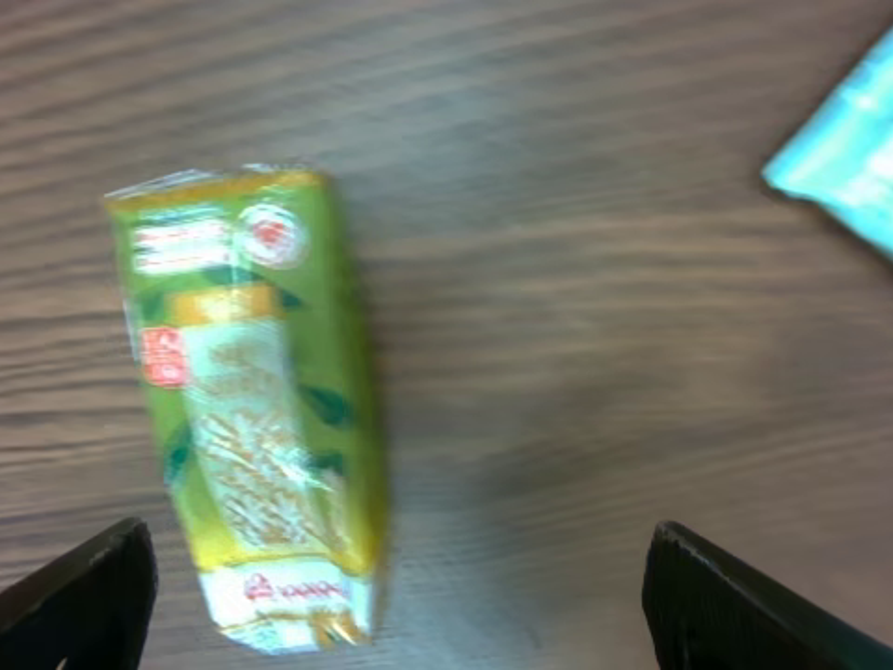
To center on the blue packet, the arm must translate right.
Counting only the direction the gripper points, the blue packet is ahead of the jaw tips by 11.3 cm.
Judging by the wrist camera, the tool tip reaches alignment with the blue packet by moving up.
